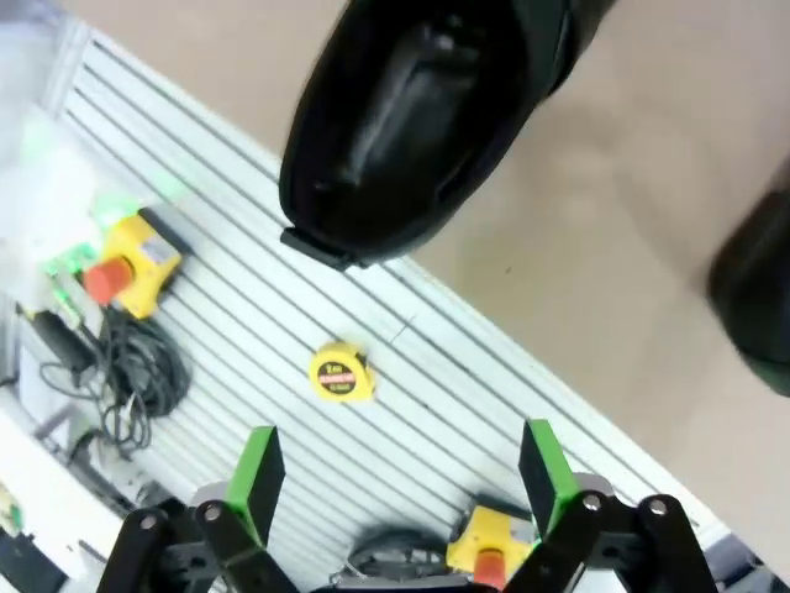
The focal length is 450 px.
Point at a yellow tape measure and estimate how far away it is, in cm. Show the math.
Position in the image: (340, 372)
Edges: (337, 341), (345, 402)
Span in pixels = √((345 − 337)² + (402 − 341)²) = 62 px
Real span ≈ 6.2 cm
Distance = focal length × real span ÷ span in pixels = 450 × 6.2 ÷ 62 = 45.0 cm
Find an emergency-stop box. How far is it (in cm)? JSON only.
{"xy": [128, 264], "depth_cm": 38.3}
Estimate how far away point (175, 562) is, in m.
0.082
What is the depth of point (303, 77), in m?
0.209
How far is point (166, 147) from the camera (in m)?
0.393
